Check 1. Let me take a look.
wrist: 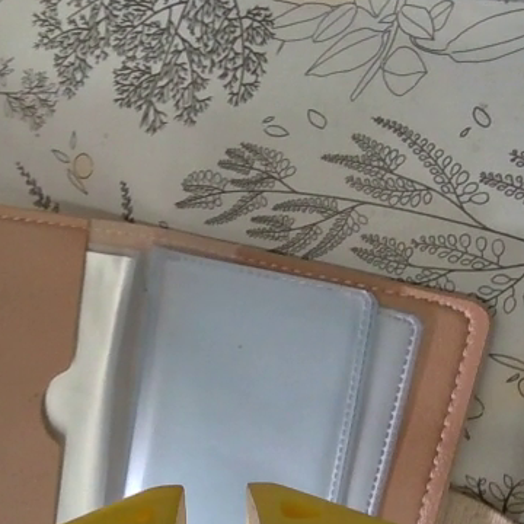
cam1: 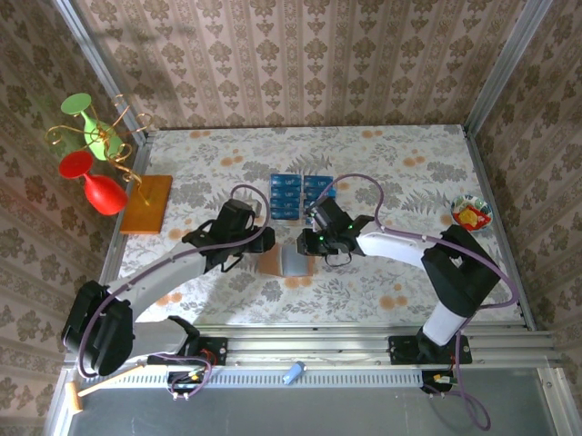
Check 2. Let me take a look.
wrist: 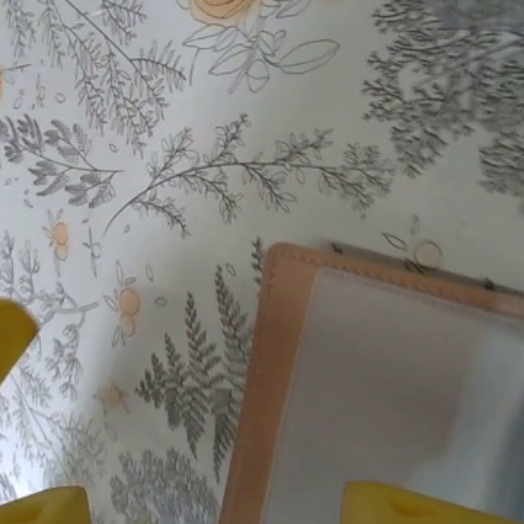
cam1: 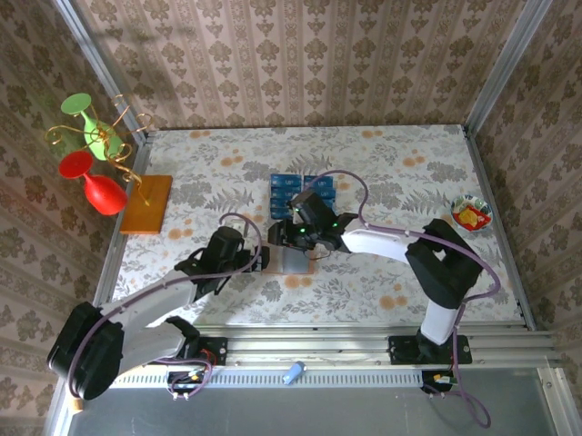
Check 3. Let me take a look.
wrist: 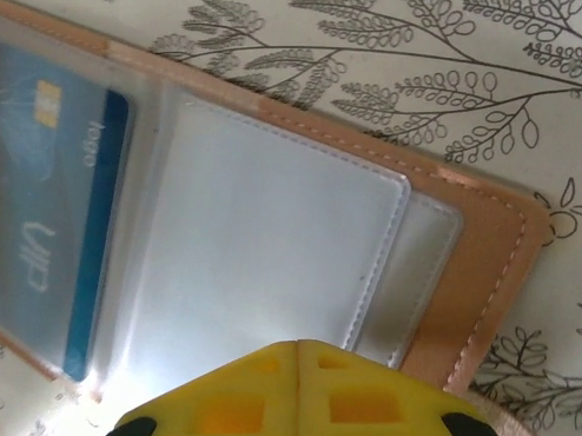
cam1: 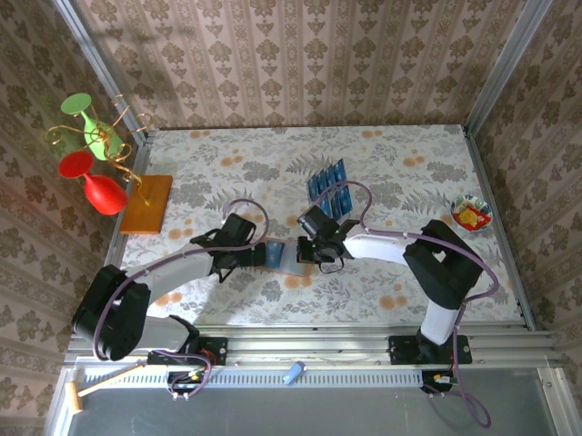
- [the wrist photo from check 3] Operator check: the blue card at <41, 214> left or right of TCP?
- left
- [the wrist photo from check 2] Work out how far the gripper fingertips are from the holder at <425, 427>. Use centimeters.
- 7.9 centimetres
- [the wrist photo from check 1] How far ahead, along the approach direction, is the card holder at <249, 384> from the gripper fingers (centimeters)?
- 4.9 centimetres
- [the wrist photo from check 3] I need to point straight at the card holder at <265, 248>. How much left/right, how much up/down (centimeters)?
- left 0.7 centimetres; up 1.4 centimetres
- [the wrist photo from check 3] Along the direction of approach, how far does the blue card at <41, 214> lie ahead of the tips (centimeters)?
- 5.2 centimetres
